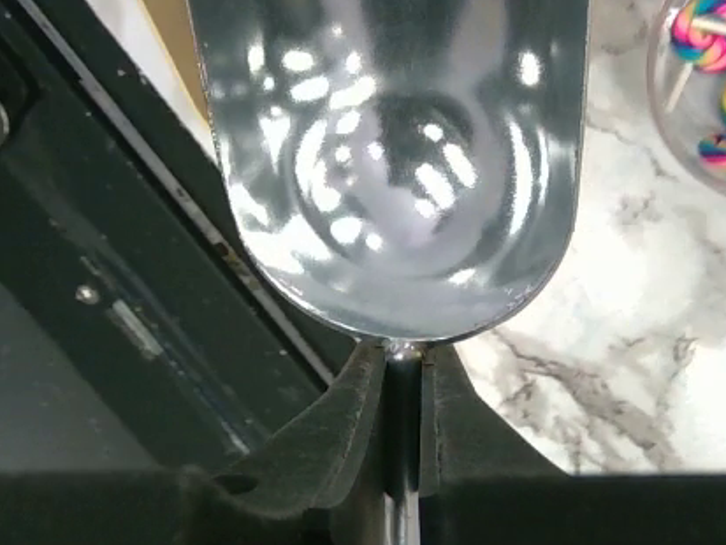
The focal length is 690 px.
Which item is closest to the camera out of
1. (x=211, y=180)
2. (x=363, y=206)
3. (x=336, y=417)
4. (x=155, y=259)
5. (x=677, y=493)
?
(x=677, y=493)

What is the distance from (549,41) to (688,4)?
0.485 feet

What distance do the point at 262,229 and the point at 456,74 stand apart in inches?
1.70

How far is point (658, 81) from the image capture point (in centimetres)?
23.6

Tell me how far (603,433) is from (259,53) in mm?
245

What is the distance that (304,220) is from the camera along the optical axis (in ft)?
0.41

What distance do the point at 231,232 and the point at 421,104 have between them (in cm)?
24.2

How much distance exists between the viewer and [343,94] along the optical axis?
4.67 inches

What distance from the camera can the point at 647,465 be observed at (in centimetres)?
29.4

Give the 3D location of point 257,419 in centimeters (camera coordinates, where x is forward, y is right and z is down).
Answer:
(37.6, -5.5, 7.8)

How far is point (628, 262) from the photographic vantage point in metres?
0.27

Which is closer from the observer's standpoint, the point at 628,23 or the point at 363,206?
the point at 363,206

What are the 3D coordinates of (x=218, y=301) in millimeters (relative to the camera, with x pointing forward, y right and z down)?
(359, -72, 14)

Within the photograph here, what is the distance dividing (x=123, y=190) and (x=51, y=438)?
0.18m

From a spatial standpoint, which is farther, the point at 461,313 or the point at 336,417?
the point at 461,313

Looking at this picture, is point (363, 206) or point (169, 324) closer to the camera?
point (363, 206)

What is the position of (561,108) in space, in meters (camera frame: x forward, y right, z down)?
(0.112, 0.033, -0.027)

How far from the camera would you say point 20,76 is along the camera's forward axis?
0.35m

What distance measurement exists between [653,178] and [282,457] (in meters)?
0.21

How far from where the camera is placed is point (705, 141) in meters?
0.23

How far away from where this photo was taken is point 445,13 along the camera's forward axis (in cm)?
11.0

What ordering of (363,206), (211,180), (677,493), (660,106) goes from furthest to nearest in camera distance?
(211,180) → (660,106) → (363,206) → (677,493)

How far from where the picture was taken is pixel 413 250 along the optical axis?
0.410 feet
